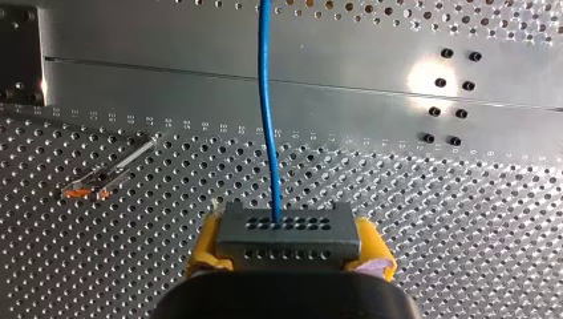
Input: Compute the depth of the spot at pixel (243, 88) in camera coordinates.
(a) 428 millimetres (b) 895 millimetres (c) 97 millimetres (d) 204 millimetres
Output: (a) 428 millimetres
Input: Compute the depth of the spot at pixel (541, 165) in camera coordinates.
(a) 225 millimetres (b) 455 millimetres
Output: (b) 455 millimetres
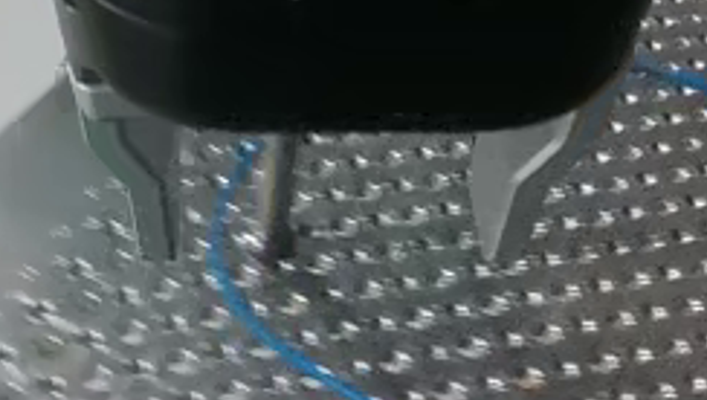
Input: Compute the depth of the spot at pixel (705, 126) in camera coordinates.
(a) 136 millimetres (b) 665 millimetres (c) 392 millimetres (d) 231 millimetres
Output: (c) 392 millimetres
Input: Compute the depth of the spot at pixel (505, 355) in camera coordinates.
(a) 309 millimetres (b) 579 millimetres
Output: (a) 309 millimetres
